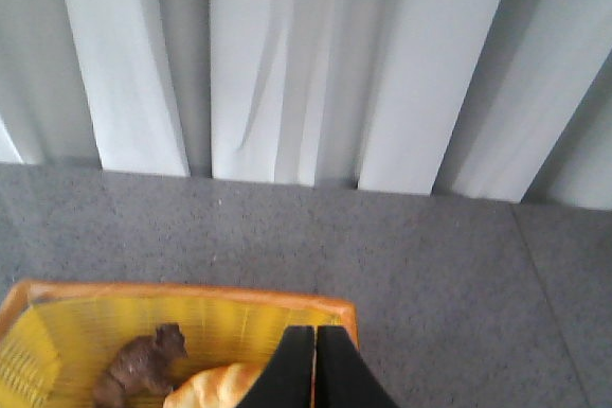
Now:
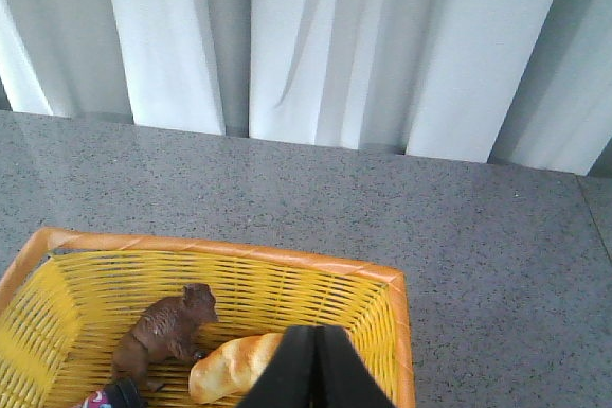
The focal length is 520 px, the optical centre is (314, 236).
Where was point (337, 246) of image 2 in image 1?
[296, 278]
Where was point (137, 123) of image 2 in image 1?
[105, 168]
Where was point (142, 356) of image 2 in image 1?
[119, 392]
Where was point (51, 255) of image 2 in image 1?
[31, 305]
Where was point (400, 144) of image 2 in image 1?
[352, 180]
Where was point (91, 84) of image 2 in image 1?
[60, 133]
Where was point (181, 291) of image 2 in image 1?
[153, 332]
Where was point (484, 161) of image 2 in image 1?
[428, 193]
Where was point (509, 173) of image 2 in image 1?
[451, 203]
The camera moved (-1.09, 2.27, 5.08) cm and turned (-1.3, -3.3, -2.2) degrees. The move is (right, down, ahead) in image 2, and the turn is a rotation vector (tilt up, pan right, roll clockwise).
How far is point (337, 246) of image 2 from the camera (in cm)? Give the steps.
Match in image 1: (296, 278)
Lens distortion: small
Corrected for the turn = (296, 278) rotated by (1.3, 3.3, 2.2) degrees = (325, 266)
Parallax in y = 266 - 246 = 20 px
Pixels from centre = 266 - 236 = 30 px
Depth = (focal length * move down - pixels from centre * move ahead) / parallax = (520 * 2.27 - 30 * 5.08) / 20 = (1180.4 - 152.4) / 20 = 1028 / 20 = 51.4 cm
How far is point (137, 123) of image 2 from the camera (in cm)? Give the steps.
Match in image 1: (105, 168)
Lens distortion: small
Corrected for the turn = (105, 168) rotated by (1.3, 3.3, 2.2) degrees = (141, 150)
Parallax in y = 150 - 123 = 27 px
Pixels from centre = 150 - 236 = -86 px
Depth = (focal length * move down - pixels from centre * move ahead) / parallax = (520 * 2.27 - (-86) * 5.08) / 27 = (1180.4 - (-436.88)) / 27 = 1617.28 / 27 = 59.9 cm
